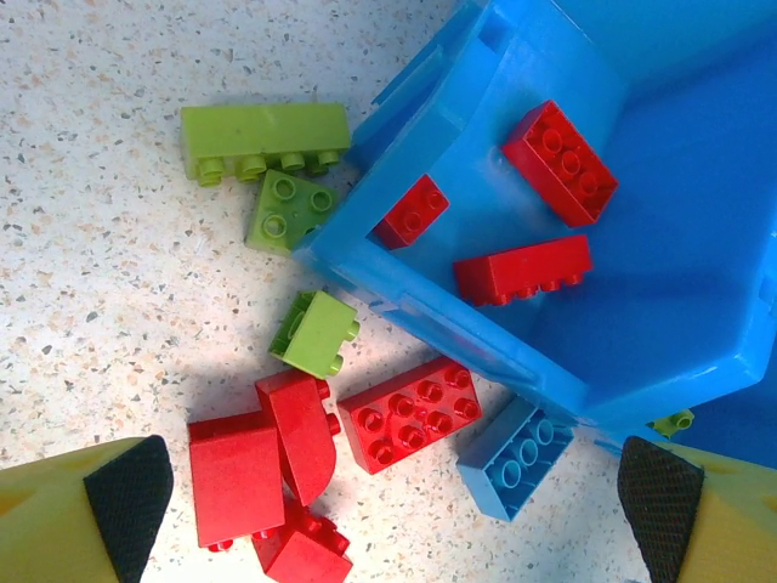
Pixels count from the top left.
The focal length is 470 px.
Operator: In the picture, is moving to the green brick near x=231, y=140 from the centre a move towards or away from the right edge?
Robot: Away from.
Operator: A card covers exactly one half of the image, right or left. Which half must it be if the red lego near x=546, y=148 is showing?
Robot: Left.
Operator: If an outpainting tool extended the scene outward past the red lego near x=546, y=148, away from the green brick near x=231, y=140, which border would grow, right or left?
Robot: Right.
